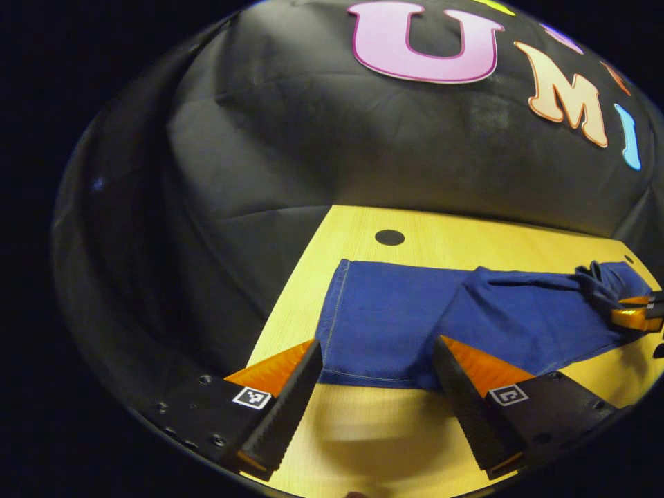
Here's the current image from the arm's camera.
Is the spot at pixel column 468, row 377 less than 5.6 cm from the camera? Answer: Nope
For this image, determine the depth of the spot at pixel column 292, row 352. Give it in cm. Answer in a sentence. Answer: From the lens, the spot at pixel column 292, row 352 is about 12.1 cm away.
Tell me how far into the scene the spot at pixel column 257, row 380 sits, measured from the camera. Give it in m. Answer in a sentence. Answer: Relative to the camera, the spot at pixel column 257, row 380 sits at a depth of 0.084 m.
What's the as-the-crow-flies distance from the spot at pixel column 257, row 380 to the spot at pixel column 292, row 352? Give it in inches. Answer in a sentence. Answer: The distance of the spot at pixel column 257, row 380 from the spot at pixel column 292, row 352 is about 1.5 in.
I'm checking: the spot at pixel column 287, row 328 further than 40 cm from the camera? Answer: Nope
